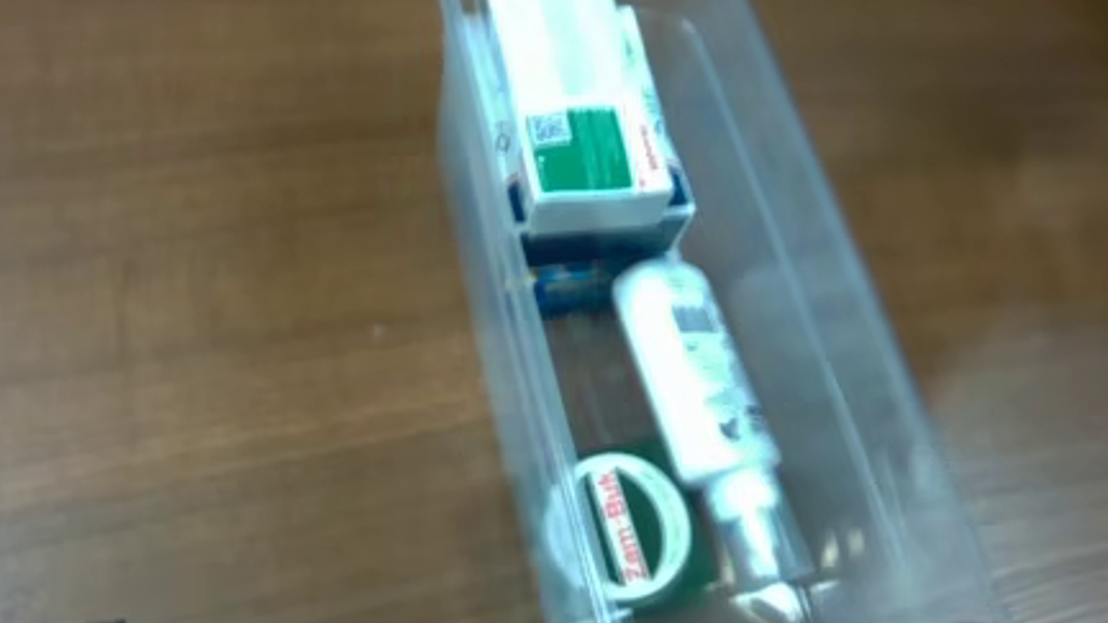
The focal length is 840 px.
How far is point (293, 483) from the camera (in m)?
0.327
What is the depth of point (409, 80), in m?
0.422
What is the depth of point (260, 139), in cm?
39.0
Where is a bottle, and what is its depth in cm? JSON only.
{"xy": [706, 408], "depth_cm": 32.7}
